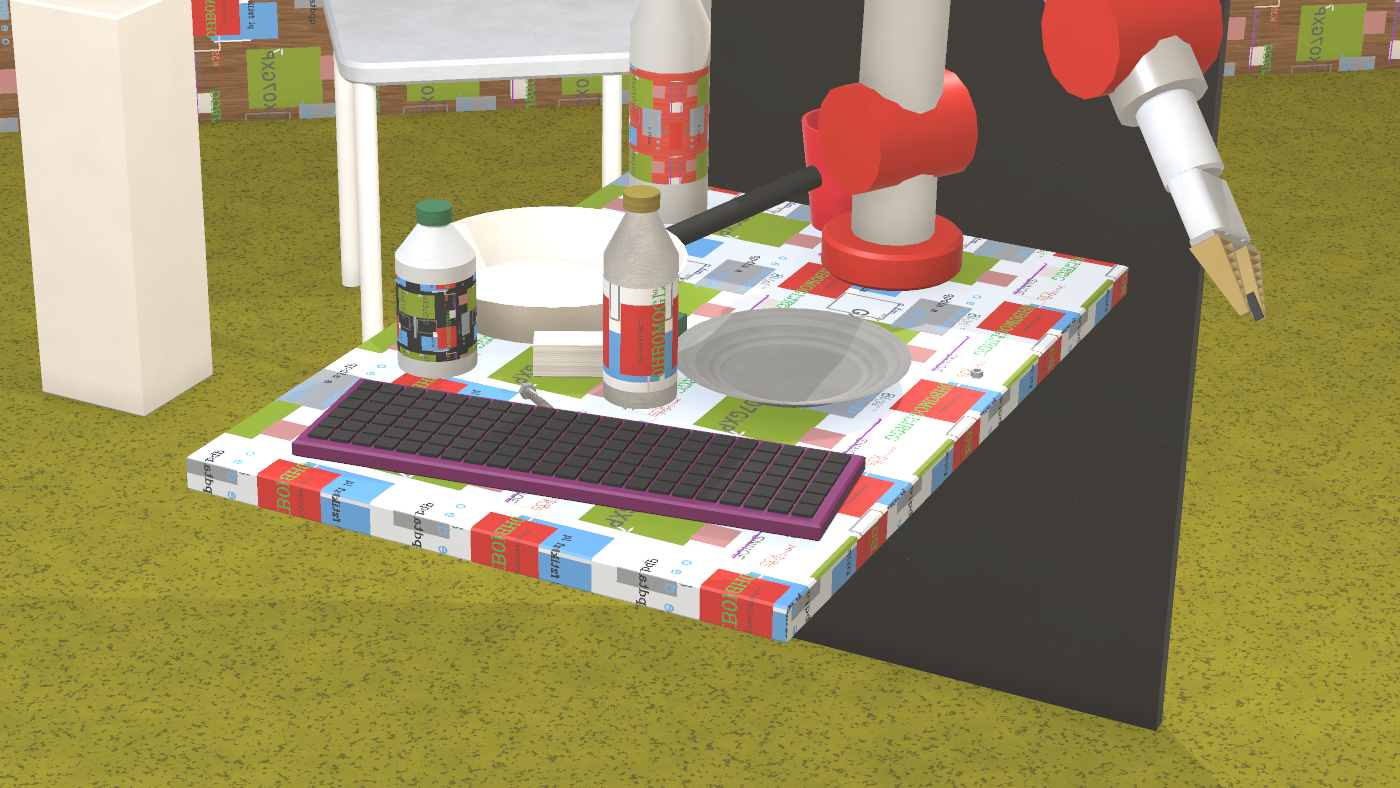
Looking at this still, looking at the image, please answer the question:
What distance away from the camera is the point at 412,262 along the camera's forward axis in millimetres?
2412

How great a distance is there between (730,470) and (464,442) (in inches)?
8.40

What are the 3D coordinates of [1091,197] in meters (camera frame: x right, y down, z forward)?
(0.392, -0.197, 2.921)

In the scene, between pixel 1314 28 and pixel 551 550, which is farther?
pixel 1314 28

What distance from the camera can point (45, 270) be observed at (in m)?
3.769

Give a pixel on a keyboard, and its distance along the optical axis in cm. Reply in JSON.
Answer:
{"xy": [585, 458], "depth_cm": 227.4}

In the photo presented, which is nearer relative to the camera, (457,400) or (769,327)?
(457,400)

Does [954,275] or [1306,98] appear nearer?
[954,275]

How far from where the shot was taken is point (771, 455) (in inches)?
89.93

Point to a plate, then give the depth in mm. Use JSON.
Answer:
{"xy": [792, 356], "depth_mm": 2492}

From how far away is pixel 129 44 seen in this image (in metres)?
3.596

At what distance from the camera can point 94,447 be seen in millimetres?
3707

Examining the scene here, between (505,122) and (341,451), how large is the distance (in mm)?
2622

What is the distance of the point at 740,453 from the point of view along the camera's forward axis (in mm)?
2287

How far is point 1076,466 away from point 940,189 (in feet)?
1.063

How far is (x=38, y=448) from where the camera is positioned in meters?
3.702

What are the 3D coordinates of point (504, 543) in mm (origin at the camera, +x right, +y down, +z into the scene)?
(-147, 112, 2191)

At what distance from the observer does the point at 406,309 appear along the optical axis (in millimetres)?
2432

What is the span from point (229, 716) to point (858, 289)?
0.913 m
